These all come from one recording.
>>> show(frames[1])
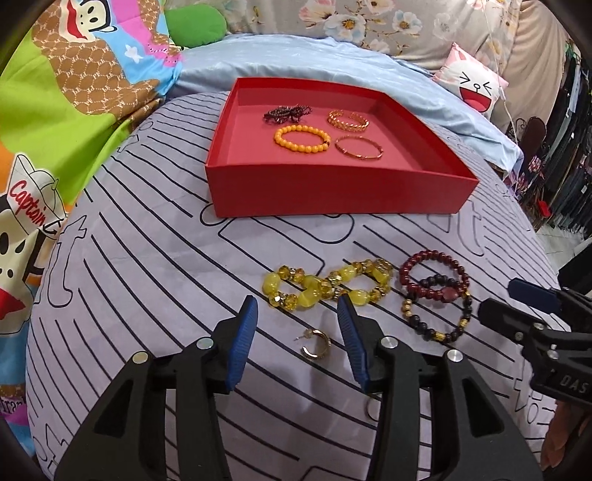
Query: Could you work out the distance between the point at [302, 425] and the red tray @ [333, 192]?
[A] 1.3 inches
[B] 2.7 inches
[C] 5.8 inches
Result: C
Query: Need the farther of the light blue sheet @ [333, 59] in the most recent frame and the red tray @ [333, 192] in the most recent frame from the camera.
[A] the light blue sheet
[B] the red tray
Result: A
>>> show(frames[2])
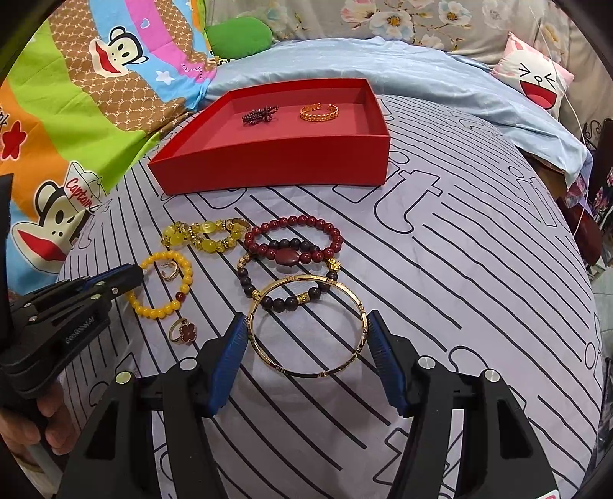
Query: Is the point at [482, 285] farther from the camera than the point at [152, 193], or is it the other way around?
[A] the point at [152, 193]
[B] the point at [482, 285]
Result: A
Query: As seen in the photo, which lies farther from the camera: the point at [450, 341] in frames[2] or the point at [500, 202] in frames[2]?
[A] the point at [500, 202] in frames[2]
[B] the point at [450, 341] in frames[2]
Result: A
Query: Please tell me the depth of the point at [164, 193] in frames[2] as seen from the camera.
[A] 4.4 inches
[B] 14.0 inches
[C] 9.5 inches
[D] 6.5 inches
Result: C
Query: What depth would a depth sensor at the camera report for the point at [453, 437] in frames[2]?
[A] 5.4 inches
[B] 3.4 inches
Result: B
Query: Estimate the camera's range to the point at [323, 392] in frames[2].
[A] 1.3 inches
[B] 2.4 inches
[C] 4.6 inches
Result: C
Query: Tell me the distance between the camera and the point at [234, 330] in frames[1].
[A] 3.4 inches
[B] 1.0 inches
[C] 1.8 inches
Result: A
